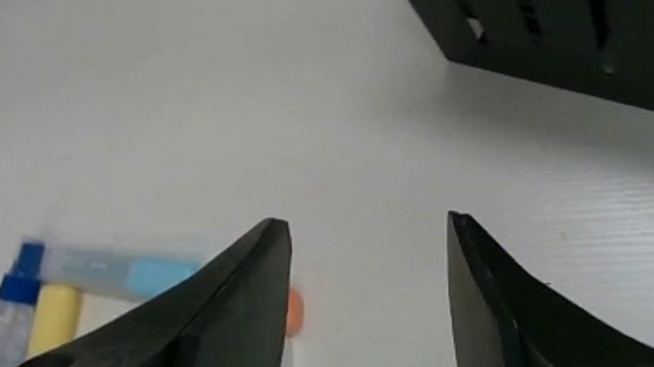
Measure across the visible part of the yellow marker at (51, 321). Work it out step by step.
True size ≈ 2.5 cm
Edges: (33, 318), (77, 327)
Size in pixels = sqrt((77 - 33)^2 + (327 - 318)^2) = 45 px
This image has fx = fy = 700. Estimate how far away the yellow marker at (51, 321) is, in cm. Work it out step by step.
Distance from the camera = focal length * true size / size in pixels = 700 * 2.5 / 45 = 38.9 cm
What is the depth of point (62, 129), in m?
0.477
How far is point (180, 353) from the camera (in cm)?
7.8
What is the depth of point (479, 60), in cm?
36.7
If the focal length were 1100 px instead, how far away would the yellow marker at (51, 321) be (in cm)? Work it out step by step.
Distance from the camera = focal length * true size / size in pixels = 1100 * 2.5 / 45 = 61.1 cm
